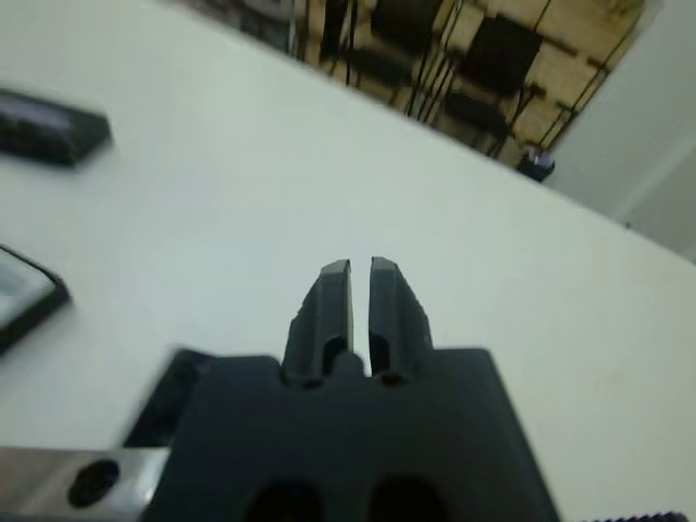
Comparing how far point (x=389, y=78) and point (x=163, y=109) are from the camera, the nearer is point (x=163, y=109).
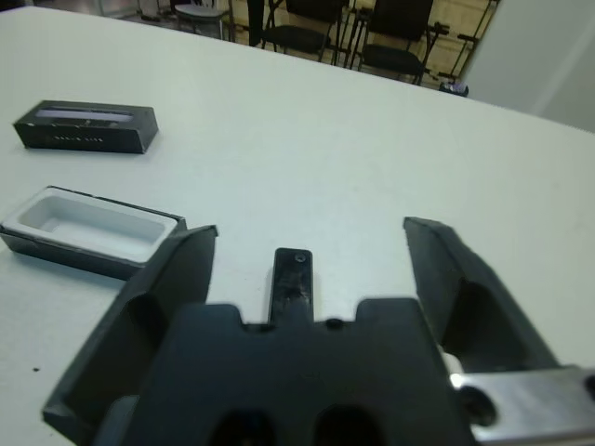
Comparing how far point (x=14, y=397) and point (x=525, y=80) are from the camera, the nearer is point (x=14, y=397).
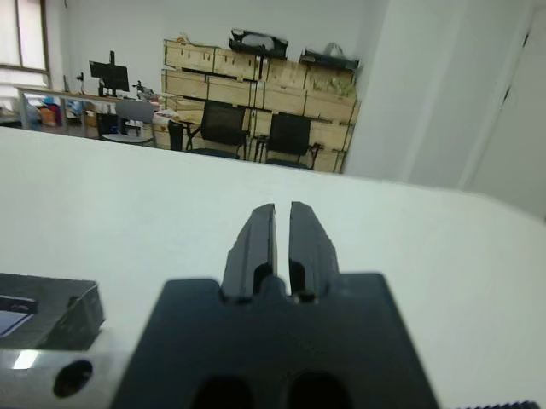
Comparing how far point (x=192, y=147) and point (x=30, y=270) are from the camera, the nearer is point (x=30, y=270).
